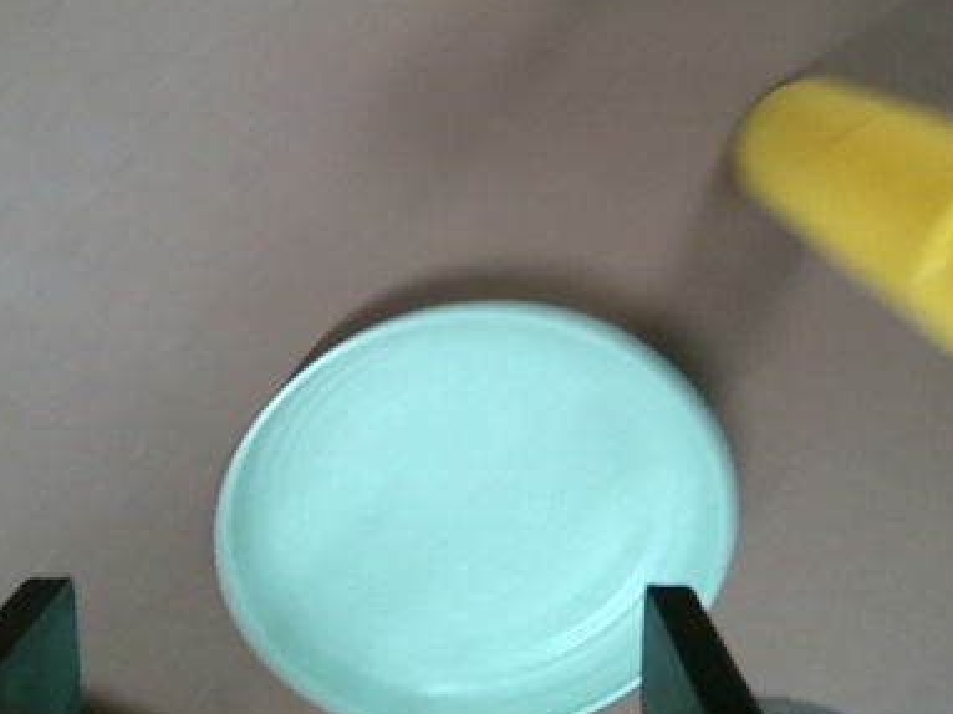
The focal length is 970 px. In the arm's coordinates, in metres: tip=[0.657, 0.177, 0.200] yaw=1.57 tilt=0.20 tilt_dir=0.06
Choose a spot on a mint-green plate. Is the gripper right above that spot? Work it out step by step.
Mint-green plate: pixel (454, 506)
Where the gripper would land: (391, 244)
Offset right in the picture ~ 0.022 m
Offset up in the picture ~ -0.110 m
Picture right, in the arm's axes = (cos(yaw), sin(yaw)) = (cos(1.57), sin(1.57)) = (0.001, 1.000)
Picture up, in the arm's axes = (-sin(yaw), cos(yaw)) = (-1.000, 0.001)
Move = offset right * picture right + offset up * picture up = 0.022 * (0.001, 1.000) + (-0.110) * (-1.000, 0.001) = (0.110, 0.022) m
Goal = tip + move = (0.657, 0.177) + (0.110, 0.022) = (0.767, 0.199) m
Distance to move = sqrt(0.110**2 + 0.022**2) = 0.112 m
Lined up (within 0.02 m)? 0.112 >= 0.02, so no
